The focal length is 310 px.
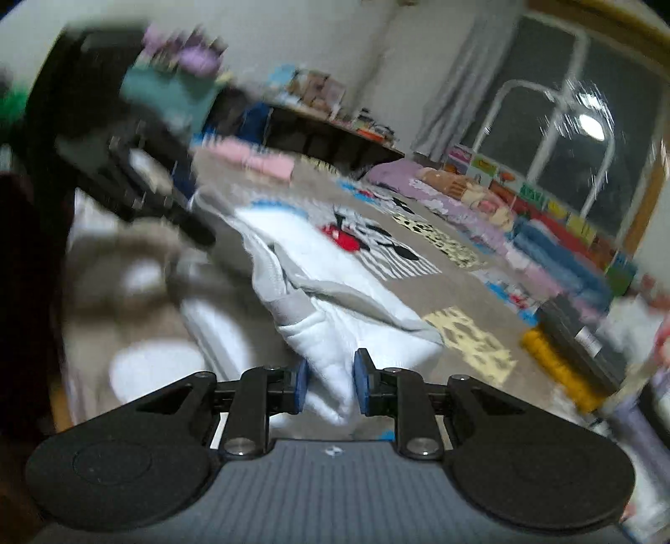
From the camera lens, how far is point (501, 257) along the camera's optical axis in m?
1.150

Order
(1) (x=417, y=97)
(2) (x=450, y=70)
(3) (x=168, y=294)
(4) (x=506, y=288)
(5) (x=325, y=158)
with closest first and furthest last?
1. (3) (x=168, y=294)
2. (4) (x=506, y=288)
3. (2) (x=450, y=70)
4. (1) (x=417, y=97)
5. (5) (x=325, y=158)

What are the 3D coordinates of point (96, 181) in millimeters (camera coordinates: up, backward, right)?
(67, -154, -153)

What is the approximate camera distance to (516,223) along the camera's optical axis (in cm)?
122.4

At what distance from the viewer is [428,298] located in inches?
18.19

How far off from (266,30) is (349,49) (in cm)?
70.5

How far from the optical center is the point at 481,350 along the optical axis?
1.279 feet

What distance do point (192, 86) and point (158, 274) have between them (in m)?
1.241

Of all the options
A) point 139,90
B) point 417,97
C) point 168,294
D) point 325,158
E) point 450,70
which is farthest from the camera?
point 325,158

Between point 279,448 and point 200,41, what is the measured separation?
1554 millimetres

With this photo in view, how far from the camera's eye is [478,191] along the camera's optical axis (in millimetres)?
1362

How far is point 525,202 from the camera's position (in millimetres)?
1466

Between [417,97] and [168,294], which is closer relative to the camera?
[168,294]

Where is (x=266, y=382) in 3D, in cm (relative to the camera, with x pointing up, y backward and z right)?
(-2.8, -8.5, -1.8)

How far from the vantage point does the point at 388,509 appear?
4.2 cm

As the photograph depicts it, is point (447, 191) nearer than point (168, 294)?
No

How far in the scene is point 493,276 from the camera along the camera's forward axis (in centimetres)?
82.4

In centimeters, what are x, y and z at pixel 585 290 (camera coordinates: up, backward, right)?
(-2.7, -96.3, 104.0)

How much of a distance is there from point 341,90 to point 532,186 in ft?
4.924

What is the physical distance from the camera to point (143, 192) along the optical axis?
18.2cm

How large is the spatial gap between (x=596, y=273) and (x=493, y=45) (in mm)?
1516

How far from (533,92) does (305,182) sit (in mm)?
1667

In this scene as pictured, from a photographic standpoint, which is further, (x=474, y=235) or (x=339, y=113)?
(x=339, y=113)
